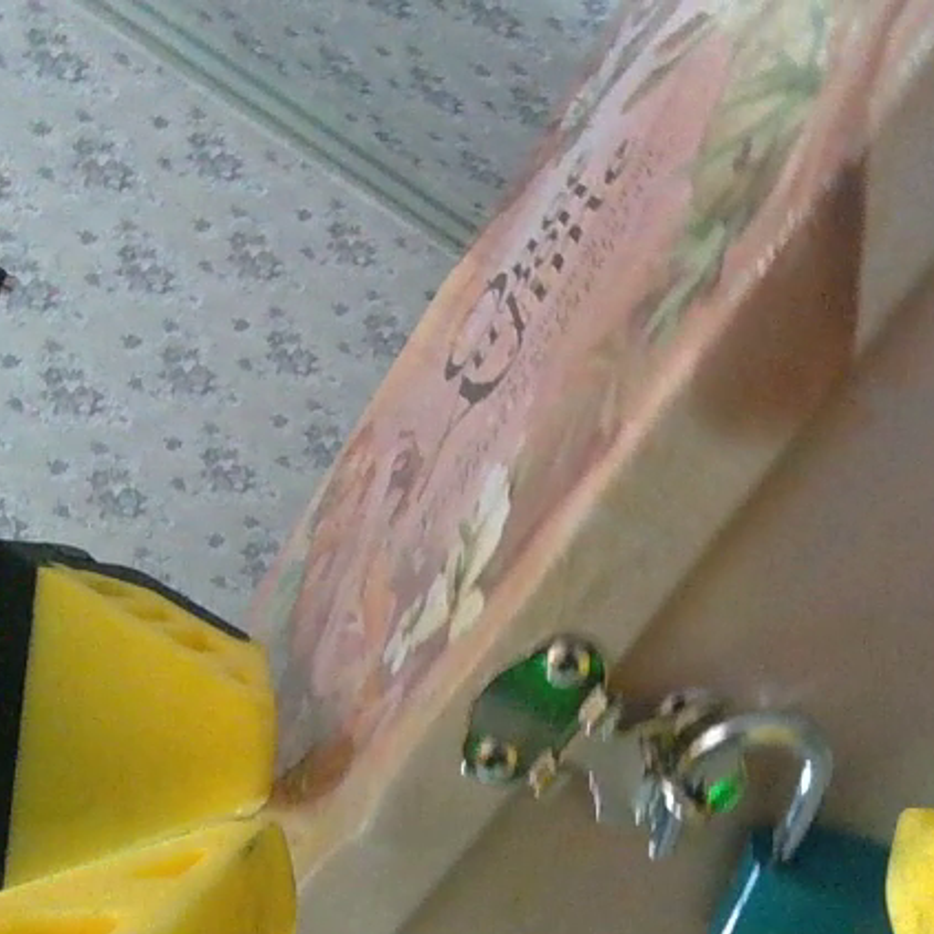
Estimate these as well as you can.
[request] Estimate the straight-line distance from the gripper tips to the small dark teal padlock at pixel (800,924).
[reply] Close to 1.8 inches.
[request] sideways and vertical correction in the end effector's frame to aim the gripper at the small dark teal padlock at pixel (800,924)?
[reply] The gripper should go 1.2 inches to the right and 1.2 inches down.
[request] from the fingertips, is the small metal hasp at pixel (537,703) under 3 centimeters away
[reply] yes
